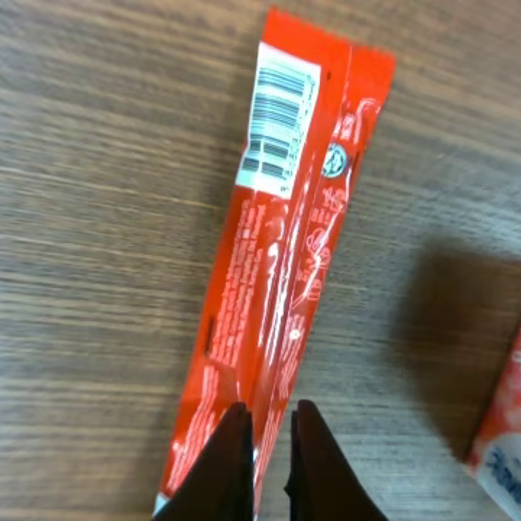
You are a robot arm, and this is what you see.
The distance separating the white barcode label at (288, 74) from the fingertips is 0.076 meters.
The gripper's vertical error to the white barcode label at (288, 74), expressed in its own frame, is 0.064 meters up.
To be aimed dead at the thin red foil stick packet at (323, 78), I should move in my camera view up.
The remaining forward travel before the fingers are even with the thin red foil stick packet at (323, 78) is 0.042 meters.
